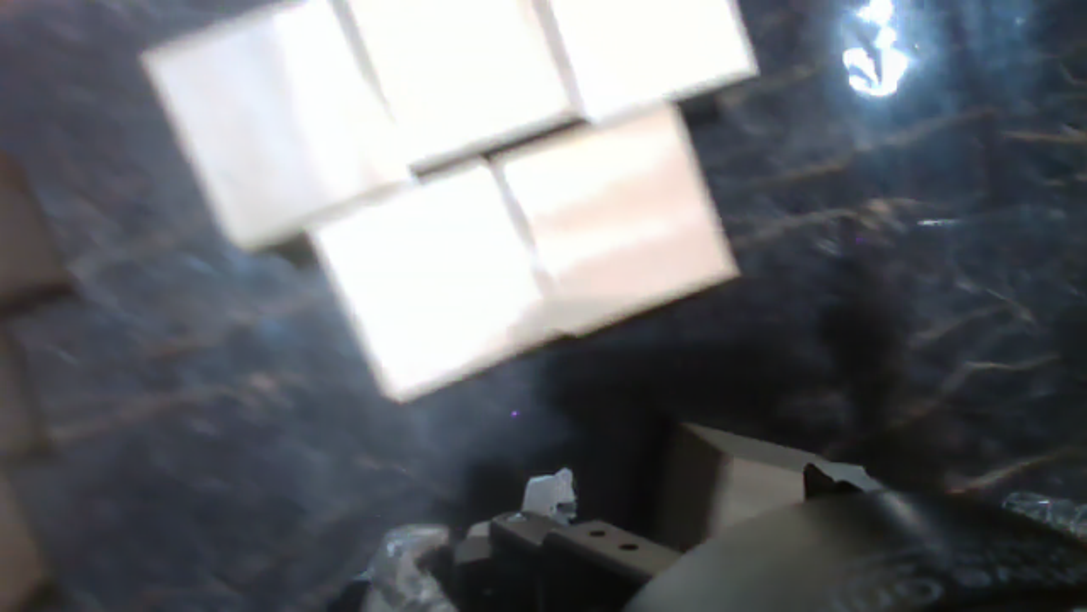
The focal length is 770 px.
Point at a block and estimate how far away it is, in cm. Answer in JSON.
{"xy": [277, 116], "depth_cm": 23.3}
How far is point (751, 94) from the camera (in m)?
0.309
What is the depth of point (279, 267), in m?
0.292
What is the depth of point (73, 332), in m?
0.285
